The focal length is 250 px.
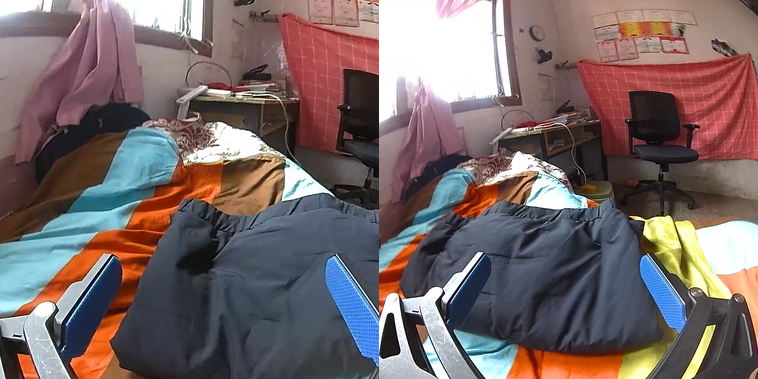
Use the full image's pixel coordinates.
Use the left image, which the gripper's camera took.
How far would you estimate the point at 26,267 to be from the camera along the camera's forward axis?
29.6cm

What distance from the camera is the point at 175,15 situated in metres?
1.040

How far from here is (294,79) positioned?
159.6cm

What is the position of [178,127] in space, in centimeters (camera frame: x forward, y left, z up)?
(82.0, 3.9, 20.8)

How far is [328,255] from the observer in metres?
0.245

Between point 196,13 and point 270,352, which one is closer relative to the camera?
point 270,352

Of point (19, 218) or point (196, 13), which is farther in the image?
point (196, 13)

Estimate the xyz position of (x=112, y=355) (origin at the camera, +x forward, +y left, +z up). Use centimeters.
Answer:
(25.1, 10.4, -20.6)

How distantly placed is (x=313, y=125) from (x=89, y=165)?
1660mm

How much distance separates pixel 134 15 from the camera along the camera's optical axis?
33.19 inches

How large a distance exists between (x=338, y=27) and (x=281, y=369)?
2.064 meters

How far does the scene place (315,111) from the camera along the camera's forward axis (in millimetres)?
1600

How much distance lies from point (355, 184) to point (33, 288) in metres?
2.058

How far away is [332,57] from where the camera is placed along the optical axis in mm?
1386

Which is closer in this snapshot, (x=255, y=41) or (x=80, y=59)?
(x=80, y=59)

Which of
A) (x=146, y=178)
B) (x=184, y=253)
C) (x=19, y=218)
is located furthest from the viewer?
(x=146, y=178)

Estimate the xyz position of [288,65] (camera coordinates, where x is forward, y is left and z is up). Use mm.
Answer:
(1573, -716, 928)

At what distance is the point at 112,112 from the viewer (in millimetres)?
693

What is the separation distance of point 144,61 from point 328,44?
55.25 inches

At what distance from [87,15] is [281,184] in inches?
27.31

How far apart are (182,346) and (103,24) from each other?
2.441 feet

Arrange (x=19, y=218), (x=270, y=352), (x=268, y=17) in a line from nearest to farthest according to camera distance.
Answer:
(x=270, y=352)
(x=19, y=218)
(x=268, y=17)

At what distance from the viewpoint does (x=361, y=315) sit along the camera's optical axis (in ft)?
0.216
